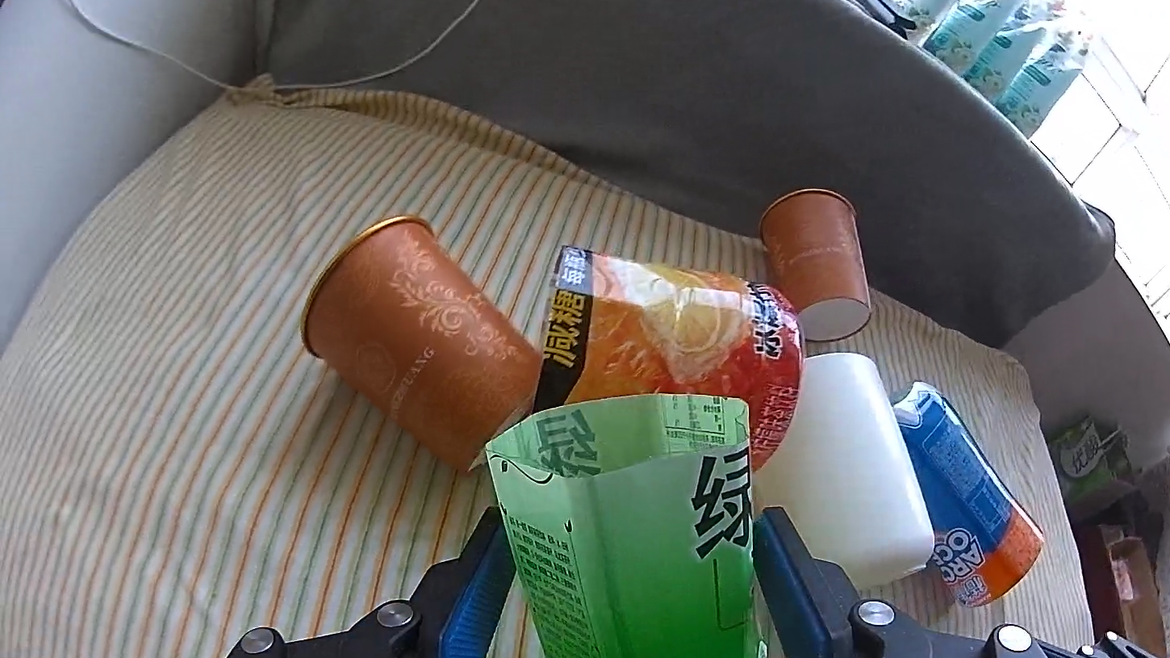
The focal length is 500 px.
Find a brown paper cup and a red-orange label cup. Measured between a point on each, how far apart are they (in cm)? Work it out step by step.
Brown paper cup: pixel (392, 316), depth ≈ 14.9 cm
Red-orange label cup: pixel (629, 328), depth ≈ 16.0 cm
Difference across the image ≈ 7.8 cm
Depth difference = 16.0 - 14.9 = 1.1 cm
Distance = sqrt(difference across the image^2 + depth difference^2) = sqrt(7.8^2 + 1.1^2) = 7.9 cm
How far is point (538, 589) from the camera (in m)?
0.096
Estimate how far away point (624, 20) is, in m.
0.270
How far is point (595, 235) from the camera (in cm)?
29.6
